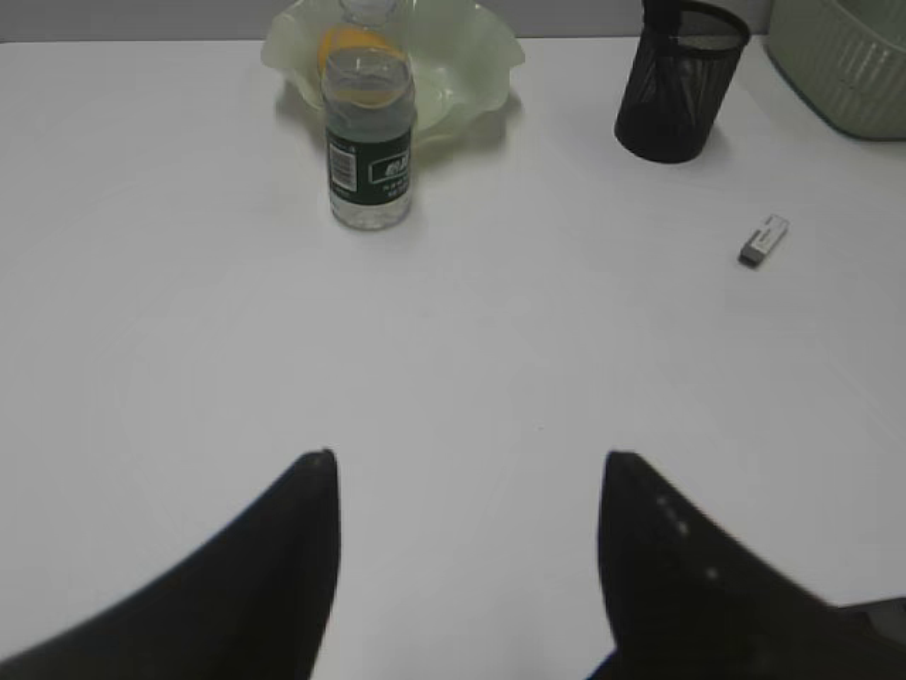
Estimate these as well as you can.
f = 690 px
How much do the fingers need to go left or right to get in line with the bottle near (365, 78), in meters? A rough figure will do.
Around 0.06 metres to the left.
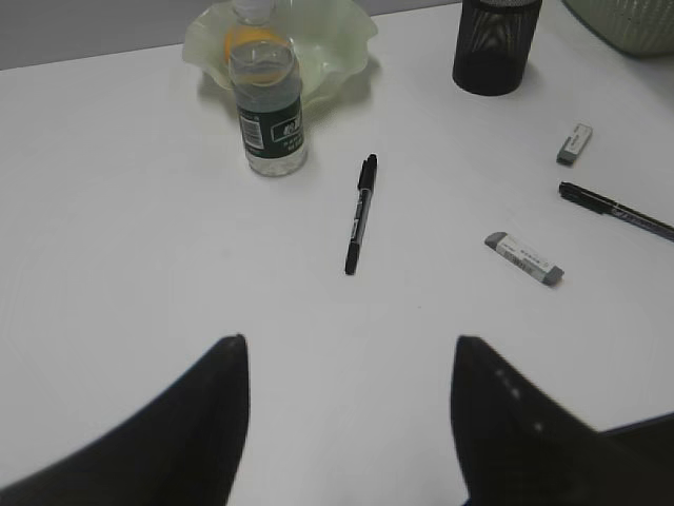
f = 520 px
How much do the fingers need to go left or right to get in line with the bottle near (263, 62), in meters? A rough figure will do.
Around 0.06 metres to the left.
